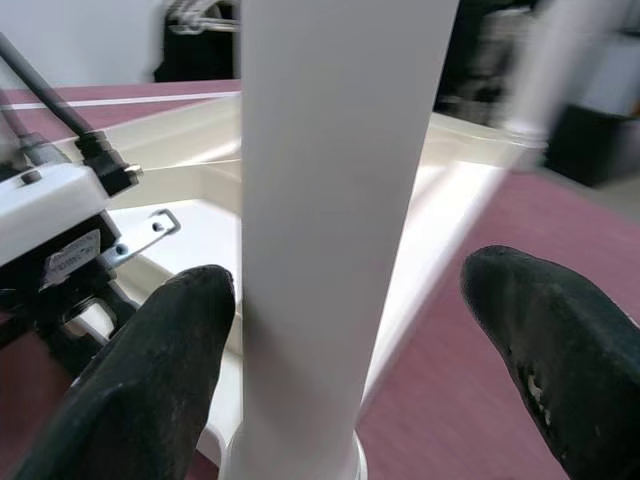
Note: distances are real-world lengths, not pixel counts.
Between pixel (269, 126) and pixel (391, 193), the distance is 25 millimeters.
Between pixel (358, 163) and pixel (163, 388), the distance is 48 millimeters.
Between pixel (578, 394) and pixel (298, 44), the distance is 70 millimeters.
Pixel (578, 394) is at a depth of 62 millimeters.
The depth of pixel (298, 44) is 64 millimeters.
